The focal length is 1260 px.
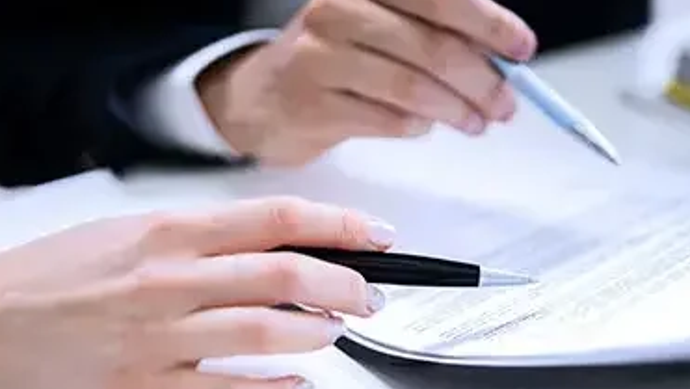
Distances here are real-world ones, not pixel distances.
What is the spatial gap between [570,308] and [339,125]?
0.25 meters

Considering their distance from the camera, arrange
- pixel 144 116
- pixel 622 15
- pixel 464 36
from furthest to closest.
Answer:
pixel 622 15, pixel 144 116, pixel 464 36

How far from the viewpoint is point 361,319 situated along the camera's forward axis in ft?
1.63

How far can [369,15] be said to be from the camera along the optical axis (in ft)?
2.09

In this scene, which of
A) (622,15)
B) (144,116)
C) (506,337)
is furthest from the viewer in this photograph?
(622,15)

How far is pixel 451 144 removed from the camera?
0.72m

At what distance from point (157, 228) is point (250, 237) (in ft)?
0.12

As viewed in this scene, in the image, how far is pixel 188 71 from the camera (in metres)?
0.71

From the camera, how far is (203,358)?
1.54ft

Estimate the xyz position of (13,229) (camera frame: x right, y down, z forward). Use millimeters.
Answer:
(-160, 17, 625)

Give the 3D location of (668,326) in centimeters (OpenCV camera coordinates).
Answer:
(10, 4, 39)

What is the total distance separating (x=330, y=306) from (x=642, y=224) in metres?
0.17

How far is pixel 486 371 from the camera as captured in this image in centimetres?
43

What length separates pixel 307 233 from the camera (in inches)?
19.1

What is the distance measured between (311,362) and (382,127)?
19 cm

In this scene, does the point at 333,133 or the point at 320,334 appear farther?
the point at 333,133

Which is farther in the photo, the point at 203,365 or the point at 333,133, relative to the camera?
the point at 333,133

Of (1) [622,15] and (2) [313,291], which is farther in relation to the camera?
(1) [622,15]

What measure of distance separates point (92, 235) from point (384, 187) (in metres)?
0.21

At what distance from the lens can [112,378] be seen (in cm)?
47

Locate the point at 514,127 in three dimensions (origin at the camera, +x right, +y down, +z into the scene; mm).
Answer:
(101, -40, 747)

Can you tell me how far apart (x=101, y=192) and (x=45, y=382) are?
21cm

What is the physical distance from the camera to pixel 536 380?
1.34 ft
